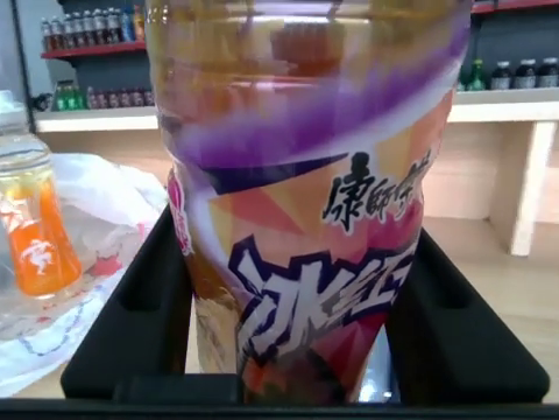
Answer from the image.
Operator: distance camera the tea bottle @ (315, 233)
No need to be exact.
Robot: 7 cm
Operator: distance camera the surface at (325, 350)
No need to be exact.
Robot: 9 cm
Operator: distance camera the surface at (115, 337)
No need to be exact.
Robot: 7 cm
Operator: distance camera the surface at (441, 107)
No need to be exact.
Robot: 7 cm
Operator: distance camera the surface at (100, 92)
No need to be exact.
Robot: 215 cm
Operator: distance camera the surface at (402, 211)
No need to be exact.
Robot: 8 cm
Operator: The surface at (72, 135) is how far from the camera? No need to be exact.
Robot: 71 cm
